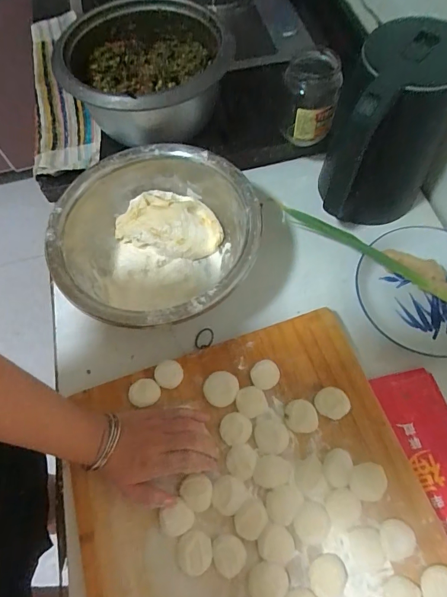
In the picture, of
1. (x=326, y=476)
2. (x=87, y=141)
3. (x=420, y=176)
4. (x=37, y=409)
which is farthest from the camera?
(x=87, y=141)

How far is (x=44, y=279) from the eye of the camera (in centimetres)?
150.9

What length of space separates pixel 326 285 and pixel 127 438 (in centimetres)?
33.5

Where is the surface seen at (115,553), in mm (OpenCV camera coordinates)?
(-116, 273, 405)

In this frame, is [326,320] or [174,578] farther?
[326,320]

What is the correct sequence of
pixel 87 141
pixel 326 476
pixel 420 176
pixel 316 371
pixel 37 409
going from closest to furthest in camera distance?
pixel 37 409 → pixel 326 476 → pixel 316 371 → pixel 420 176 → pixel 87 141

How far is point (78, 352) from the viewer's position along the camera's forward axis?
1.778 ft

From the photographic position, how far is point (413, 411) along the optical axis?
1.544 feet

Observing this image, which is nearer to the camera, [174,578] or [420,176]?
[174,578]

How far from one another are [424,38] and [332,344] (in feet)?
1.178

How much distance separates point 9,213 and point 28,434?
157.8 cm

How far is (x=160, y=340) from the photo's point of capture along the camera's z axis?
527mm

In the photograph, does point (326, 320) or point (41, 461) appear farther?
point (41, 461)

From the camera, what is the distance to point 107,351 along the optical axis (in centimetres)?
53.1

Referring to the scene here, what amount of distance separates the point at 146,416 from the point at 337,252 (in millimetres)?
347

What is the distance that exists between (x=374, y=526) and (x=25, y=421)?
36.4 cm

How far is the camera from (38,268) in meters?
1.533

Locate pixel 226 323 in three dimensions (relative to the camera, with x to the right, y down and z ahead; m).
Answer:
(0.005, 0.035, 0.538)

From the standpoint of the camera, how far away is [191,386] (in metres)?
0.481

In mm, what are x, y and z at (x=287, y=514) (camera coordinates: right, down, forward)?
(69, 230, 404)

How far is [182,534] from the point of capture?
40.6cm

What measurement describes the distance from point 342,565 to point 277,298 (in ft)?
1.057

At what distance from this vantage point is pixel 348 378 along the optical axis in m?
0.459
